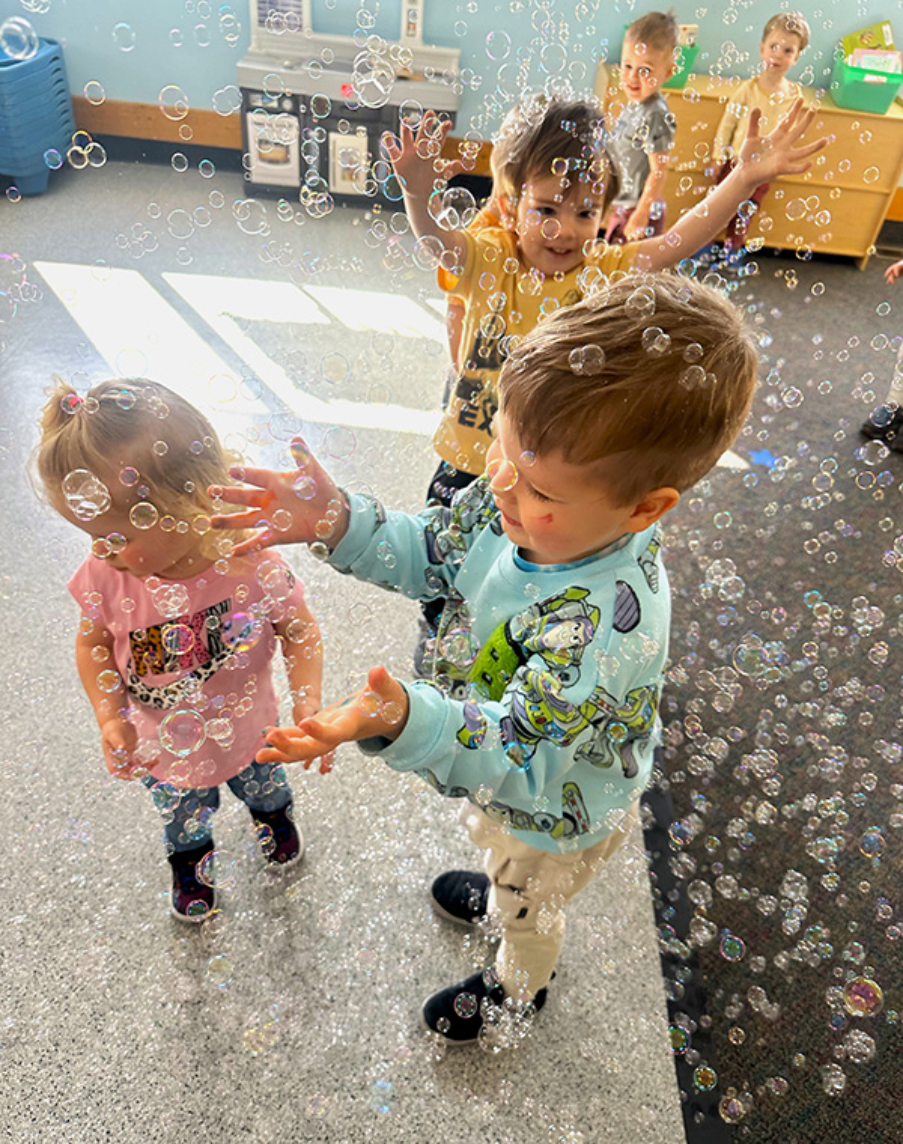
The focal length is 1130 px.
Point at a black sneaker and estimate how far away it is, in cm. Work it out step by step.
Position in the image: (479, 1010)
Endpoints: (423, 1012), (544, 1004)
Size in the image = √((544 − 423)² + (1012 − 1004)²) = 121 px
Actual size ≈ 16.0 cm
Depth = focal length × actual size / size in the image = 1130 × 16.0 / 121 = 149.4 cm
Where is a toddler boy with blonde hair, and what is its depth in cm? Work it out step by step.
Position in the image: (533, 613)
Endpoints: (431, 1028), (623, 276)
Size in the image = √((623 − 431)² + (1028 − 276)²) = 776 px
Actual size ≈ 75.3 cm
Depth = focal length × actual size / size in the image = 1130 × 75.3 / 776 = 109.7 cm
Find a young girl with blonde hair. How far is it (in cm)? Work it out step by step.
Position in the image: (176, 622)
Endpoints: (113, 383), (208, 915)
Size in the image = √((208 − 113)² + (915 − 383)²) = 540 px
Actual size ≈ 63.3 cm
Depth = focal length × actual size / size in the image = 1130 × 63.3 / 540 = 132.5 cm
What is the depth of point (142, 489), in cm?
122.2
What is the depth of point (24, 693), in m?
1.87
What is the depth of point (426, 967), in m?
1.58
